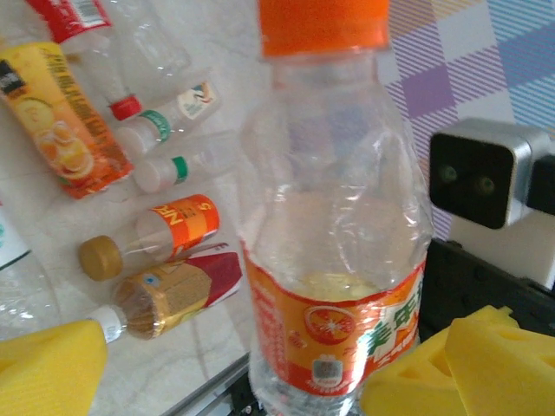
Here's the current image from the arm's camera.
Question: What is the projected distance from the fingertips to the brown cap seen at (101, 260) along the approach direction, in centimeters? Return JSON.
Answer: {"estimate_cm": 18.0}

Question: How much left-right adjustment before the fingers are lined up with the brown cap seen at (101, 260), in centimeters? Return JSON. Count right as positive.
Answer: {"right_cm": -15.1}

